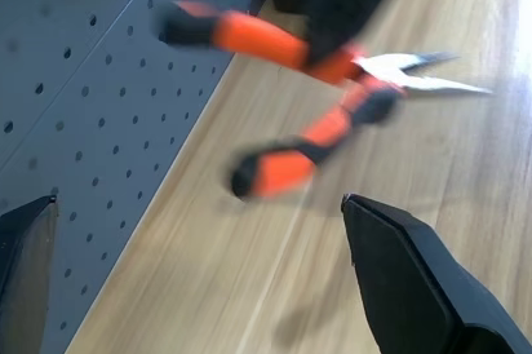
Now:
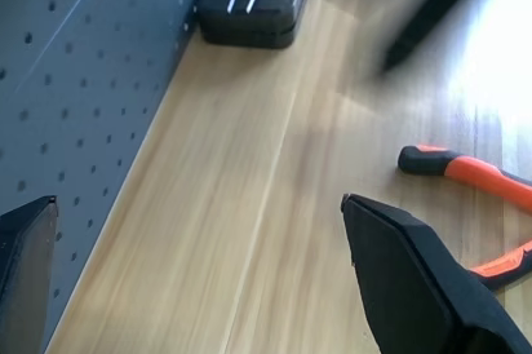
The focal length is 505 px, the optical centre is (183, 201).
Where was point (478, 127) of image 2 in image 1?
out of view
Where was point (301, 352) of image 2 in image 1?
[338, 294]
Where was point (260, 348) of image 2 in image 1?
[301, 287]
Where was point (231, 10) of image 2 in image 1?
out of view
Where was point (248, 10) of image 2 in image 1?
out of view
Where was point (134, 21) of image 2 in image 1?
out of view
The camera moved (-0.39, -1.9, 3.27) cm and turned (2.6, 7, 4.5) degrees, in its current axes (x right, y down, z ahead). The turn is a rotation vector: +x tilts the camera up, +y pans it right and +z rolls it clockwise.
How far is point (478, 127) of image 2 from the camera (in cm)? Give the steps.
Same point in image 1: out of view, so can't triangulate
Depth ≈ 34.6 cm
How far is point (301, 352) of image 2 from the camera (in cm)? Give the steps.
Same point in image 1: (338, 294)
Lens distortion: small
With the camera's turn undone = (338, 294) rotated by (-2.6, -7, -4.5) degrees = (281, 305)
Disparity in y = 305 - 352 = -47 px
Pixels from centre = 305 - 201 = 104 px
Depth = (focal length · move down - pixels from centre · move ahead) / disparity = (505 · (-1.9) - 104 · 3.27) / (-47) = (-959.5 - 340.08) / (-47) = -1299.58 / (-47) = 27.7 cm
